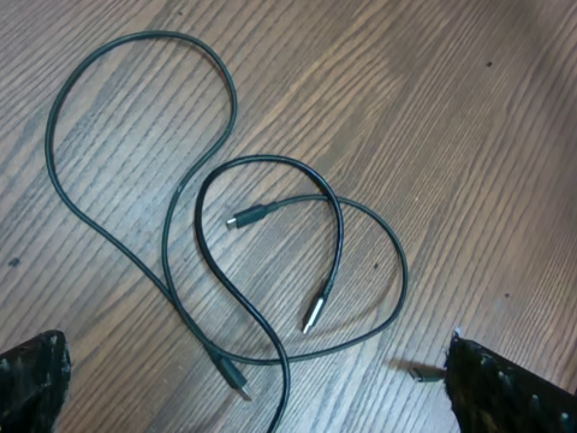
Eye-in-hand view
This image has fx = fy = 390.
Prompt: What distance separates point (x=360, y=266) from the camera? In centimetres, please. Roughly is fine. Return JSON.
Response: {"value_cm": 32}

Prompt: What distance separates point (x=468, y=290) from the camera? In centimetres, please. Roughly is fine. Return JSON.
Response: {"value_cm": 34}

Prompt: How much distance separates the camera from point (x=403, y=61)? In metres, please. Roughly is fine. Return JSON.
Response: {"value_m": 0.35}

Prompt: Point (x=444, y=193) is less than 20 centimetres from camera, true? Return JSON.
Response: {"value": false}

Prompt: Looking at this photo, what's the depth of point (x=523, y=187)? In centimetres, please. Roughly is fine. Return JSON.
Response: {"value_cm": 38}

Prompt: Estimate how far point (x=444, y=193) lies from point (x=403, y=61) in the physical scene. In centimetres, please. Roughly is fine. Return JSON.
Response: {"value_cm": 12}

